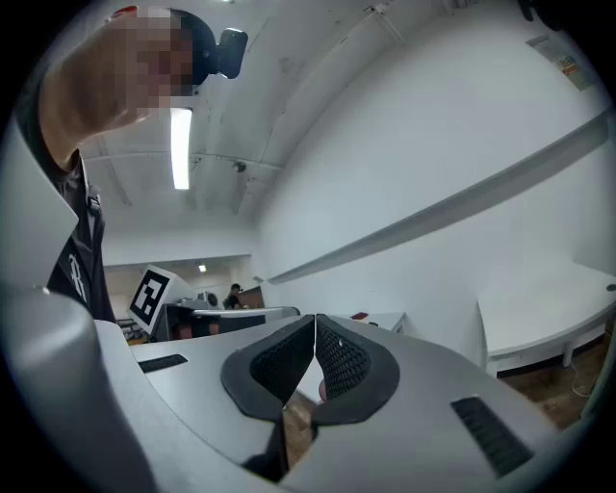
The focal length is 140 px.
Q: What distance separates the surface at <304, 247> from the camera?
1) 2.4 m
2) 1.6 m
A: 2
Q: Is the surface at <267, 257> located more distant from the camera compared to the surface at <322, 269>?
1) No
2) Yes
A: 2
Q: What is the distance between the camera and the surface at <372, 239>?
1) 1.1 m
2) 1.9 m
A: 1
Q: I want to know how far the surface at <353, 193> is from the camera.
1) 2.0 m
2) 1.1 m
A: 2
